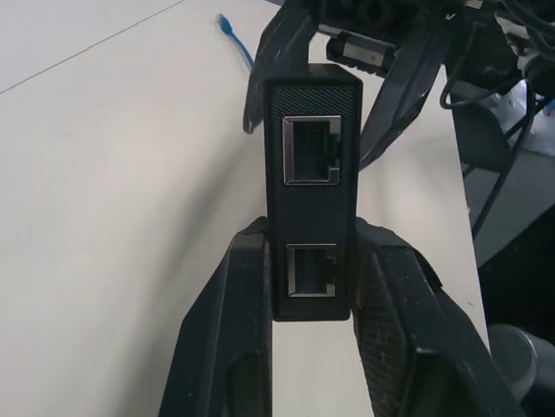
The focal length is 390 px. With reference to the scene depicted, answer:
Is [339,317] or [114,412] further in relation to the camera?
[114,412]

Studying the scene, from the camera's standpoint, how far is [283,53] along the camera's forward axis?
147 mm

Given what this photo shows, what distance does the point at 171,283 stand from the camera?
21.2 centimetres

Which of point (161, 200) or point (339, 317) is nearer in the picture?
point (339, 317)

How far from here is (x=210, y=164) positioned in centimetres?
28.8

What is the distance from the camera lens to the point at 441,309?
0.211ft

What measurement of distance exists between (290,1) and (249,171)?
152mm

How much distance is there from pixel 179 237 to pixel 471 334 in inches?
7.69

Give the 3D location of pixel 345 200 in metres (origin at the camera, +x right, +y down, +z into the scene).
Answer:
(0.015, -0.002, 0.087)

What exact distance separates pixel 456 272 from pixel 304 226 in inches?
9.27

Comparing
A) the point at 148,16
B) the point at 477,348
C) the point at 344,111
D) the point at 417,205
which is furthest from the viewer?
the point at 148,16

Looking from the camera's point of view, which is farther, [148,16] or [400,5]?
[148,16]

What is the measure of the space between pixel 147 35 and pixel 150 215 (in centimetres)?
25.4

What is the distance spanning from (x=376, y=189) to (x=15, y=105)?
0.930 feet

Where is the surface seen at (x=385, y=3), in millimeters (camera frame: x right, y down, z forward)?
(41, -78, 145)

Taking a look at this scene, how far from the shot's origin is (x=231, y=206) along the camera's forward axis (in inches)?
10.41

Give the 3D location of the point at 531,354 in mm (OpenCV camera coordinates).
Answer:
(247, 142, 375)

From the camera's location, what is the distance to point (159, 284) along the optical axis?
0.21 m

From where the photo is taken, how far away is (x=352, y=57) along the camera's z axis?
16.0 centimetres

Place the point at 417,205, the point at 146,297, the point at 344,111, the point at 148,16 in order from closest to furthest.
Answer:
the point at 344,111 < the point at 146,297 < the point at 417,205 < the point at 148,16

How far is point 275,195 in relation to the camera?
0.09 meters

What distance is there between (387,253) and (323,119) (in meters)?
0.03

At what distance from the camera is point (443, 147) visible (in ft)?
1.34
